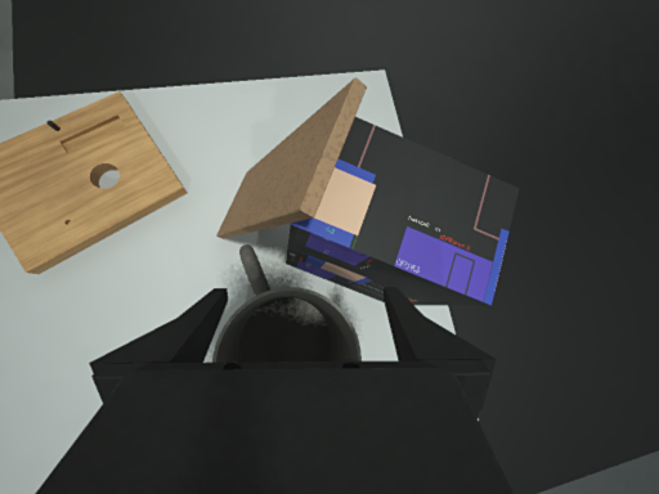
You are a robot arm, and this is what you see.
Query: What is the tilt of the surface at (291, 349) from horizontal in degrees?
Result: 0 deg
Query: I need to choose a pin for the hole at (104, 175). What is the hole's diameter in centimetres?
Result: 2.3 centimeters
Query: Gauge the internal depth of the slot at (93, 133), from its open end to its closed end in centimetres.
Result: 0.4 centimeters
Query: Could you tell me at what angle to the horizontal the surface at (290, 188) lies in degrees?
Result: 67 deg
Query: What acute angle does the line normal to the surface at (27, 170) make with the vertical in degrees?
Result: 0 deg
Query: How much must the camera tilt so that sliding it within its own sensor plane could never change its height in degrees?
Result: 14 deg
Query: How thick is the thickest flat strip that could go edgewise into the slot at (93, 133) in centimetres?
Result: 1.2 centimeters
